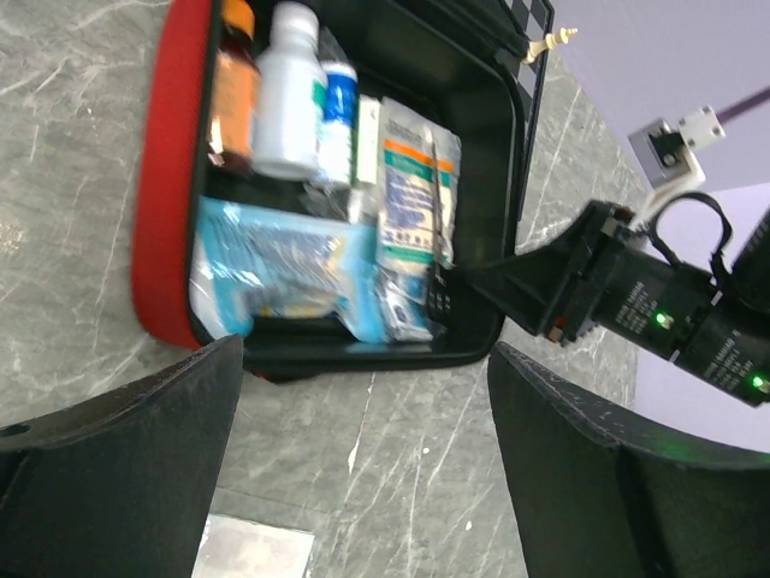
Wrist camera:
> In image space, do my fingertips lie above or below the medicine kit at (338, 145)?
The fingertips appear below the medicine kit at (338, 145) in the photo.
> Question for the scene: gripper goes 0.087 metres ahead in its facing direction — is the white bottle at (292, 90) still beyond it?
yes
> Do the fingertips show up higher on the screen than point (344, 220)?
No.
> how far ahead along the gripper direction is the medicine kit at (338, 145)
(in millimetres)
The medicine kit at (338, 145): 193 millimetres.
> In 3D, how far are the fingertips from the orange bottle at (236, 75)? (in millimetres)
I'd put it at 195 millimetres.
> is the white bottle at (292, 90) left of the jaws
yes
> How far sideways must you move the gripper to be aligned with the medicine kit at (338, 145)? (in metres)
From here, 0.026 metres to the left.
